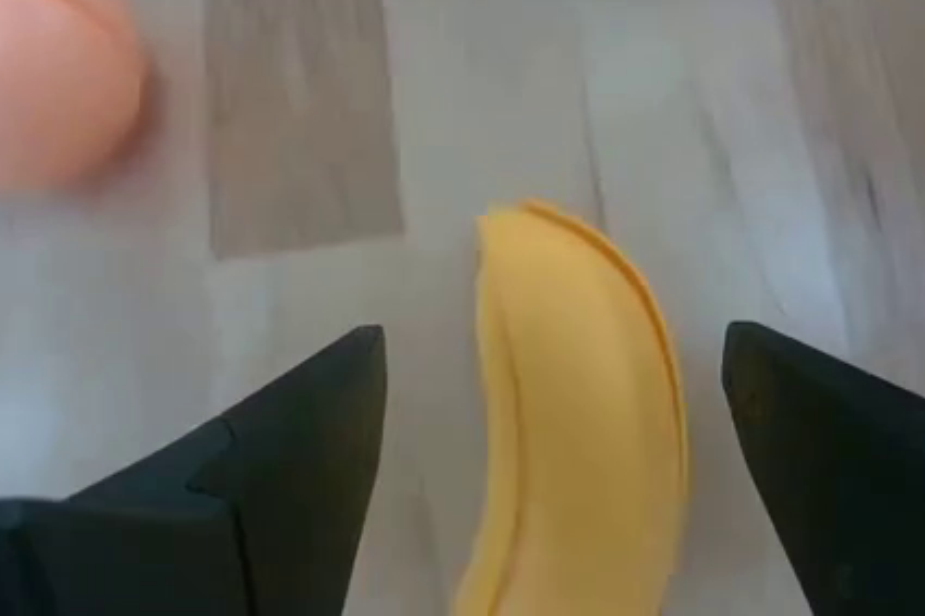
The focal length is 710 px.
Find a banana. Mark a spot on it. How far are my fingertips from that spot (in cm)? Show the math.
Where the fingertips would meet: at (558, 348), depth ≈ 10.9 cm
Banana: at (582, 519), depth ≈ 11.3 cm
Ahead = object depth - fingertip depth = 11.3 - 10.9 = 0.4 cm
Right of the fingertips ≈ 0.4 cm
Down from the fingertips ≈ 2.8 cm
Total distance = √(ahead² + right² + down²) = √(0.4² + 0.4² + 2.8²) = 2.9 cm
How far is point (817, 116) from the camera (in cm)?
14.8
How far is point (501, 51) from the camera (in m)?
0.16
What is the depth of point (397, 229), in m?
0.16
